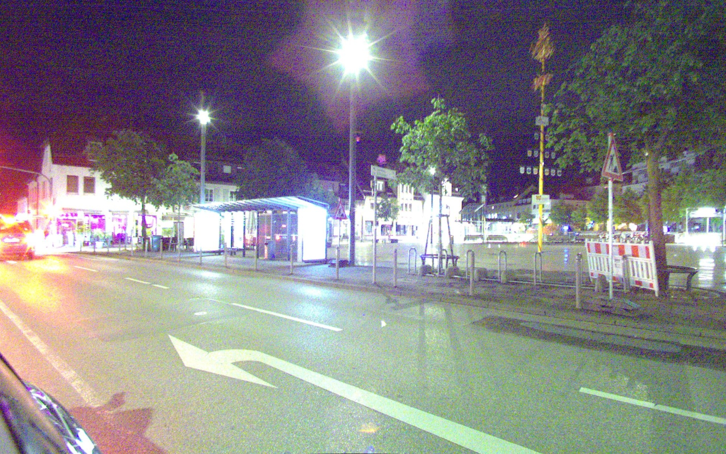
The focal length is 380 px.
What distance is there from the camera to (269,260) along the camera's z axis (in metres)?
17.0

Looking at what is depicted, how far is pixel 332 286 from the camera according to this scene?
32.4 feet

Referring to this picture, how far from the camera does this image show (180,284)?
1026cm

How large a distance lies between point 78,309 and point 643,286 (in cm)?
1132

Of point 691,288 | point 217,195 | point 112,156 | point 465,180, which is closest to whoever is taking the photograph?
point 691,288

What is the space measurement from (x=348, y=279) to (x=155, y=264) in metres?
10.6

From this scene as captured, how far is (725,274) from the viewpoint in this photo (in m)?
11.0

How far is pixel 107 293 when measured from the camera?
866 cm

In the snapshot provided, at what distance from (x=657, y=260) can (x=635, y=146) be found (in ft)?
7.78

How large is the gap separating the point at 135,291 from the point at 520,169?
20.9m

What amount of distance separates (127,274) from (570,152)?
13630 mm

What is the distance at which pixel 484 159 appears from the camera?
12.7 meters

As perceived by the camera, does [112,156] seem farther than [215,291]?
Yes

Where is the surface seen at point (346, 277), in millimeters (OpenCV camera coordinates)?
(-313, 1501, 11223)

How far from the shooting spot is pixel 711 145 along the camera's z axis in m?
7.97

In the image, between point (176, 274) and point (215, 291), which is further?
point (176, 274)

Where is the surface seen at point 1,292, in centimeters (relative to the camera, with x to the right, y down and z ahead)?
(-865, 158, 916)

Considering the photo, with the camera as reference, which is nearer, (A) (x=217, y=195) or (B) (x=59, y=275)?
(B) (x=59, y=275)

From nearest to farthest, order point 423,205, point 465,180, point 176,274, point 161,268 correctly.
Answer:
point 465,180
point 176,274
point 161,268
point 423,205

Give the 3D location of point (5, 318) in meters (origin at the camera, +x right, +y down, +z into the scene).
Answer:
(-5.84, 1.49, 6.26)

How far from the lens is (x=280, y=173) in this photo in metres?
31.9

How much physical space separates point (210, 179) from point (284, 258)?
25808 millimetres

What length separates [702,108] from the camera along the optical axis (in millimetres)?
7478
